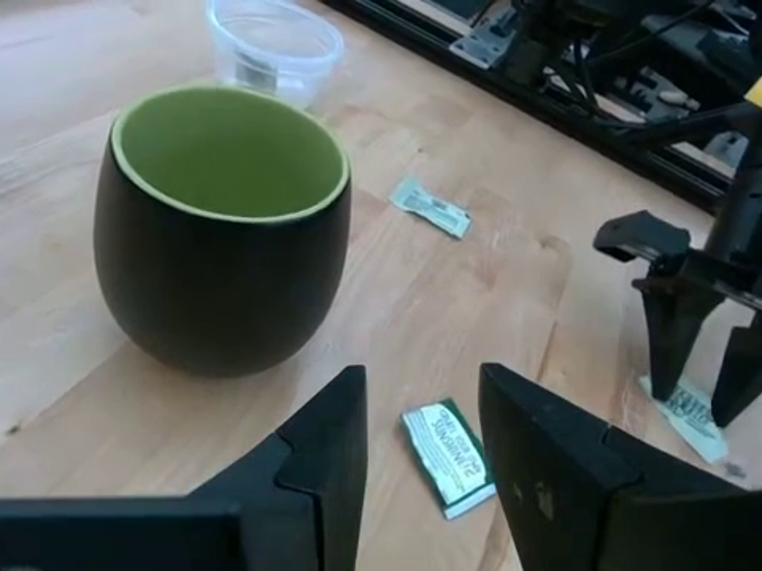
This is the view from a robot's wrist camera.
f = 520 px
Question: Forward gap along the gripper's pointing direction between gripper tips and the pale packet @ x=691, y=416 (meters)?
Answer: roughly 0.183 meters

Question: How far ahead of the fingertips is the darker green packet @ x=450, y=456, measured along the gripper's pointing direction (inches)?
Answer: roughly 4.4 inches

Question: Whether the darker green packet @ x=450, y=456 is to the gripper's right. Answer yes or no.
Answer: yes

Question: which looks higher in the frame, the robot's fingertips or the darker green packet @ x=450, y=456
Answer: the robot's fingertips

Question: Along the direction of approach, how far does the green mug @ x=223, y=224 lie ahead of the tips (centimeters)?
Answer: roughly 6.4 centimeters

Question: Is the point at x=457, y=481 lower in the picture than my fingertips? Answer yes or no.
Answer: yes

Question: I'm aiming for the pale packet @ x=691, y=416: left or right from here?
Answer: right

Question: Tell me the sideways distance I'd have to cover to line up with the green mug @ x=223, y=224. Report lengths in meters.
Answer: left 0.058 meters

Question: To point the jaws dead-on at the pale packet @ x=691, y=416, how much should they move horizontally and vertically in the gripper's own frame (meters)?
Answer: right 0.193 meters / down 0.131 meters

